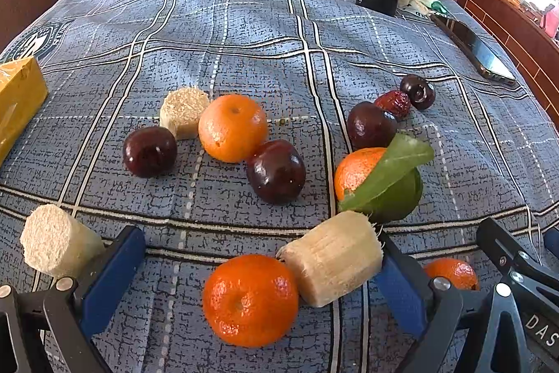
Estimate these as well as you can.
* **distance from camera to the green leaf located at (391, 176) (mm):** 86
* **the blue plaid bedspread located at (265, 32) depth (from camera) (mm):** 203
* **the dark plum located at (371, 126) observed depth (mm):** 129
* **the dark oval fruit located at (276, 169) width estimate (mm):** 26
